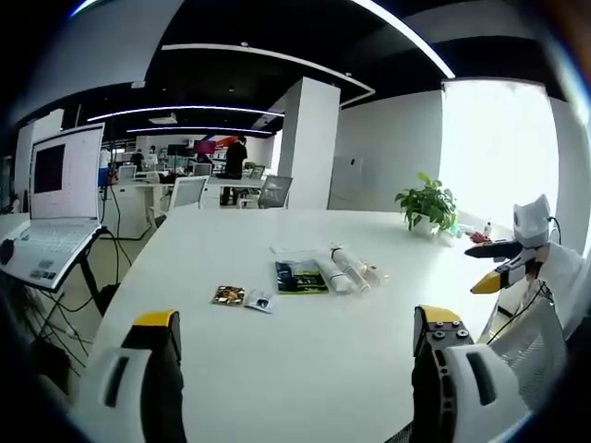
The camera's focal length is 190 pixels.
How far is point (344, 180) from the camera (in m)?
3.72
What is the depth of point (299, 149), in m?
2.90
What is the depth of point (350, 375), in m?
0.22
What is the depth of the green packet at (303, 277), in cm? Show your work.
True size ≈ 11.8 cm
Edge pixels: (277, 277), (322, 277)
Size in the image = 322 - 277 = 45 px
Distance from the camera = focal length · true size / size in the image = 190 · 11.8 / 45 = 49.8 cm
